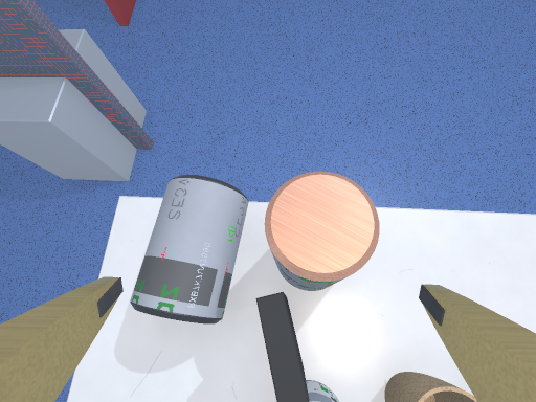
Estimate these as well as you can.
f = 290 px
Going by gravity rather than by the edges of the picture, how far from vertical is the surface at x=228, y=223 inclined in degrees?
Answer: About 34 deg.
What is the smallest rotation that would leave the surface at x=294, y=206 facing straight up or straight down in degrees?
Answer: About 0 deg.
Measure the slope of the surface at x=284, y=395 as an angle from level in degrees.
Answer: About 0 deg.
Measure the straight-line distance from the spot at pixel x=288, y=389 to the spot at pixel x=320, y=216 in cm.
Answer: About 9.1 centimeters.
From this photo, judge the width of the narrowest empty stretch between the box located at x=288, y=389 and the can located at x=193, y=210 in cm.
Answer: About 3.3 centimeters.
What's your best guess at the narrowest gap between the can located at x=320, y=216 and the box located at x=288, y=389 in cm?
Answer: About 1.1 centimeters.
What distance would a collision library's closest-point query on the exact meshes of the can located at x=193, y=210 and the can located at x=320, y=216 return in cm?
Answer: About 3.0 centimeters.
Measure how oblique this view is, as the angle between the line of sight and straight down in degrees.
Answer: About 20 deg.
